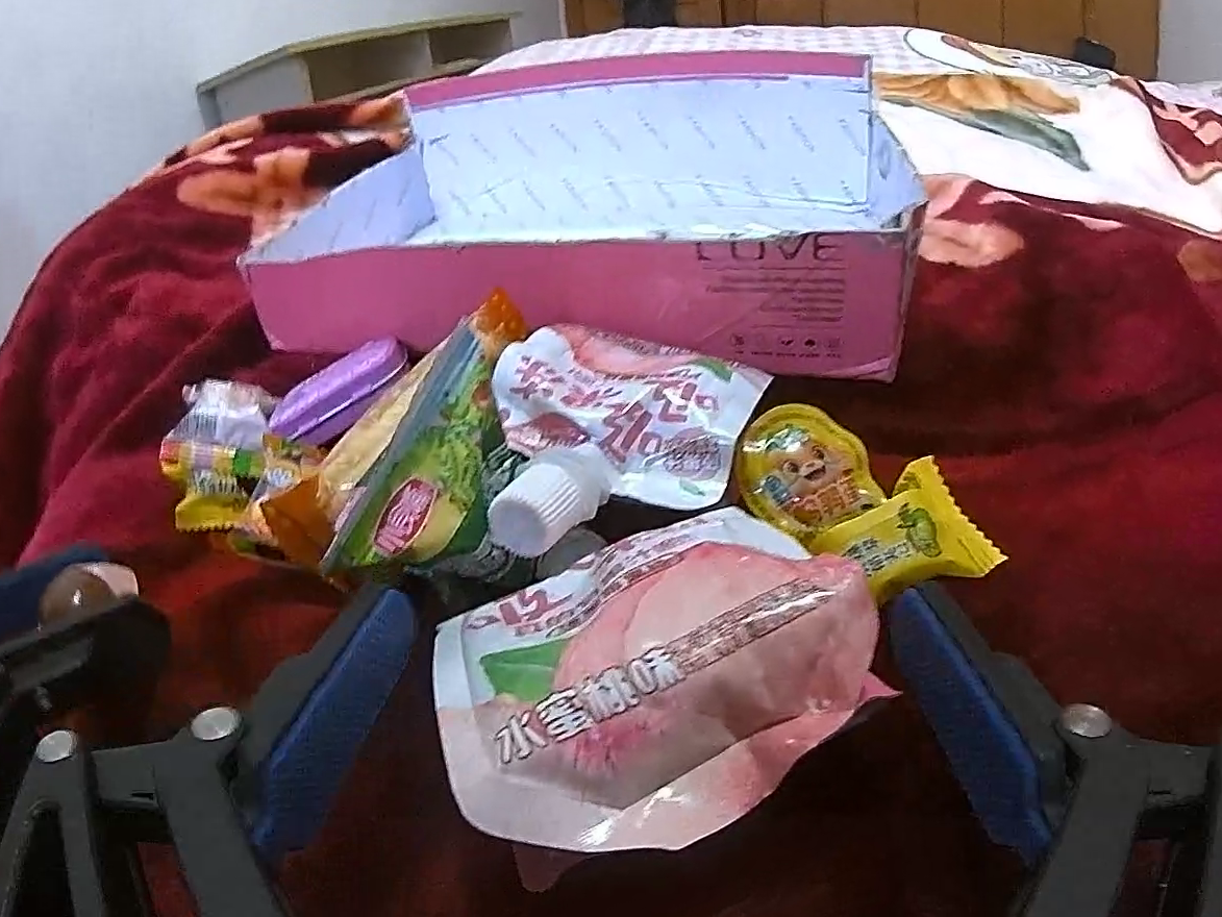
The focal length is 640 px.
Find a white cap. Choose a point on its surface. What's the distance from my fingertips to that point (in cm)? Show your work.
Where the fingertips would meet: pixel (659, 588), depth ≈ 12.9 cm
White cap: pixel (563, 489), depth ≈ 13.6 cm
Ahead = object depth - fingertip depth = 13.6 - 12.9 = 0.7 cm
Right of the fingertips ≈ -2.0 cm
Down from the fingertips ≈ -2.0 cm
Total distance = √(ahead² + right² + down²) = √(0.7² + (-2.0)² + (-2.0)²) = 2.9 cm
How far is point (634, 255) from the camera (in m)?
0.192
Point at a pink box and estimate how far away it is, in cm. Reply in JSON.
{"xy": [731, 206], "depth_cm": 34.2}
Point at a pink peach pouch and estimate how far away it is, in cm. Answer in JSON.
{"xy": [632, 700], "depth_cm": 8.8}
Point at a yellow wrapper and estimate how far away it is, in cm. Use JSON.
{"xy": [911, 540], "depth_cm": 13.4}
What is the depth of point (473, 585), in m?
0.136
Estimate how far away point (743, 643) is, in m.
0.093
